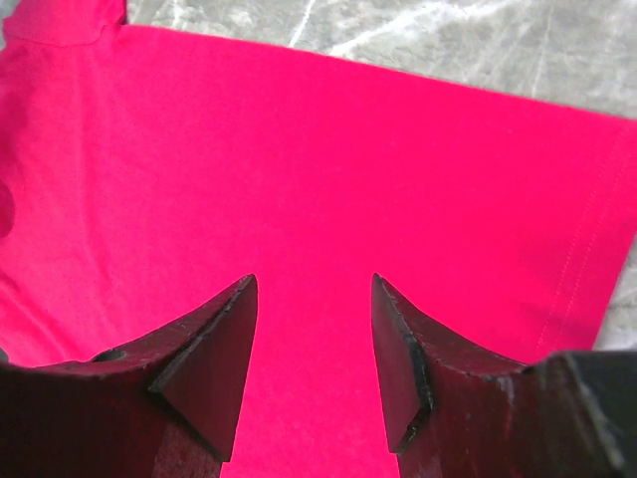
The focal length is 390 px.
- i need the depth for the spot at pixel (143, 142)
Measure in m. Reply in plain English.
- I'd say 0.337 m.
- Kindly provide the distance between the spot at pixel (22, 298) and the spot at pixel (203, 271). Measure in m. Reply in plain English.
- 0.327 m or so.
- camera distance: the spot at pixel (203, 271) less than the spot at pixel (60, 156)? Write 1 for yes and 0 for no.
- 1
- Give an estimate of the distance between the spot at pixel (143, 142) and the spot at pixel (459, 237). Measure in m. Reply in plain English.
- 0.274 m
